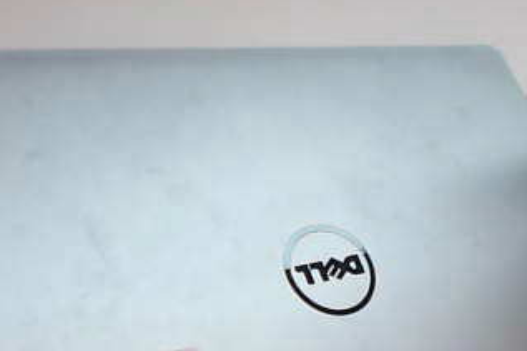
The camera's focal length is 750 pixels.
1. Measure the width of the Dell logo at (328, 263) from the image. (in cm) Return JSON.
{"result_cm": 4.0}
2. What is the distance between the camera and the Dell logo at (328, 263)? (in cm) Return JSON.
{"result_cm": 30.5}
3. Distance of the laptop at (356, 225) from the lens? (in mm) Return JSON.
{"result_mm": 321}
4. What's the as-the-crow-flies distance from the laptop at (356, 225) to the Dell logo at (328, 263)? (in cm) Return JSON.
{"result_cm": 2.5}
